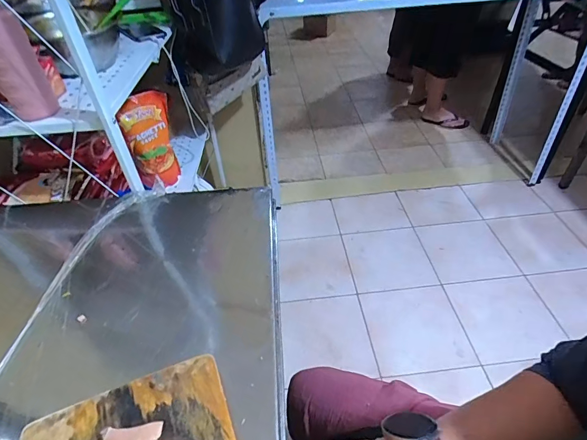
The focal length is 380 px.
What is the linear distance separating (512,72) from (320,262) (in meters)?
1.104

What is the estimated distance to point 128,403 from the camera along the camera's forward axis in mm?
369

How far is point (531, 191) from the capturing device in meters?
1.610

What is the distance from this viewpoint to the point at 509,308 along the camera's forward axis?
1228 millimetres

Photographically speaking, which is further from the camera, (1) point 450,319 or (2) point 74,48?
(1) point 450,319

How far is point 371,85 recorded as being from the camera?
2.359 m

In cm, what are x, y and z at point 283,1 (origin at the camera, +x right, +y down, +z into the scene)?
(-3.1, -69.4, 120.3)

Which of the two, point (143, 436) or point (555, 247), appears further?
point (555, 247)

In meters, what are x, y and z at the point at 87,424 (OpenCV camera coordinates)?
(-0.193, 0.192, 0.356)

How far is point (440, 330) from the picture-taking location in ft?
3.992

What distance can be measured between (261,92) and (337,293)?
2.467 ft

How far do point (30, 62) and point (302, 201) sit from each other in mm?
1243

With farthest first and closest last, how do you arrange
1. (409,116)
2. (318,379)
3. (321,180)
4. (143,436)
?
1. (409,116)
2. (321,180)
3. (318,379)
4. (143,436)

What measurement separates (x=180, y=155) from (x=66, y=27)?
2.379ft

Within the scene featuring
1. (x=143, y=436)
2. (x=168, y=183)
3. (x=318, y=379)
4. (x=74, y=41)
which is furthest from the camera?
(x=168, y=183)

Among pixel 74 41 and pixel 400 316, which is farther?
pixel 400 316

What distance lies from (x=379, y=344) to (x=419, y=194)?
736 millimetres

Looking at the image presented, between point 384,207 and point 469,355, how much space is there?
2.241ft

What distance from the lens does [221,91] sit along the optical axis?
1110 mm

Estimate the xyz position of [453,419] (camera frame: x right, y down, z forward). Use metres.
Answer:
(0.126, 0.158, 0.299)

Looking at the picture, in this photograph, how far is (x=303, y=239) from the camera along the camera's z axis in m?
1.514

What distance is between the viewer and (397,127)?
6.849 ft

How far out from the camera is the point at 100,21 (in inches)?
29.54
